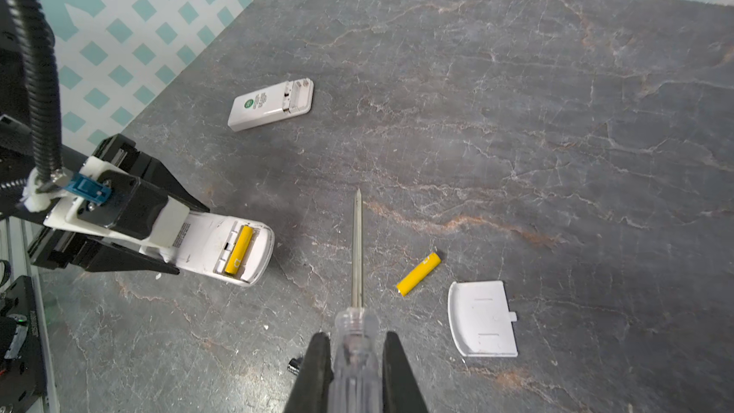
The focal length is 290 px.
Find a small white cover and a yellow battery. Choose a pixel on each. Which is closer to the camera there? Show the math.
Small white cover: pixel (480, 316), depth ≈ 21.9 cm
Yellow battery: pixel (420, 271), depth ≈ 24.4 cm
Compare the depths: 21.9 < 24.4
Answer: small white cover
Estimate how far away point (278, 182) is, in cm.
35.2
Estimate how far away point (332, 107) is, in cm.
37.8
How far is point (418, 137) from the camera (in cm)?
31.3
